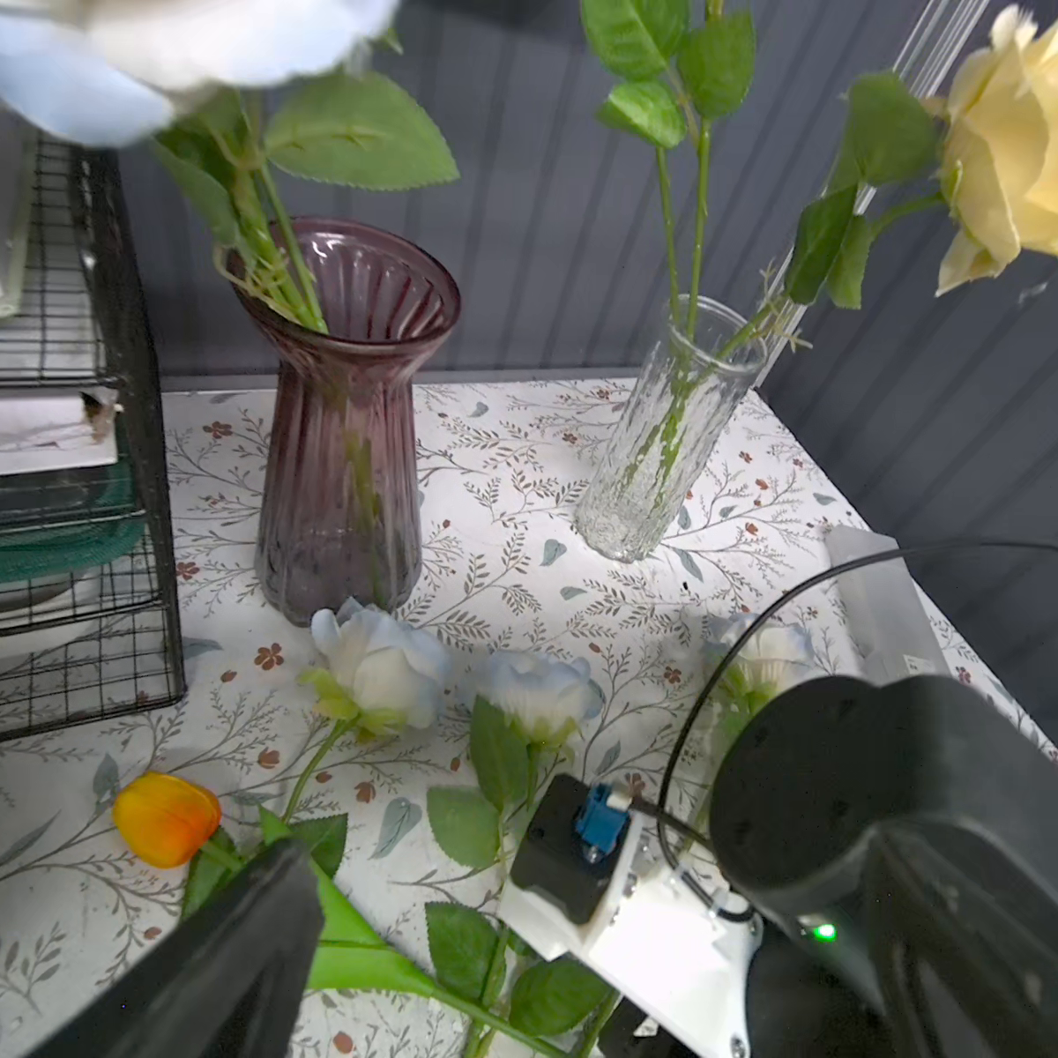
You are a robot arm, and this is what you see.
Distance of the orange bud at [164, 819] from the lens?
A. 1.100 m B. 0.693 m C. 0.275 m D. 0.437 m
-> C
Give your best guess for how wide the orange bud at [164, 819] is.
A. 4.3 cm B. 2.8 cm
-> A
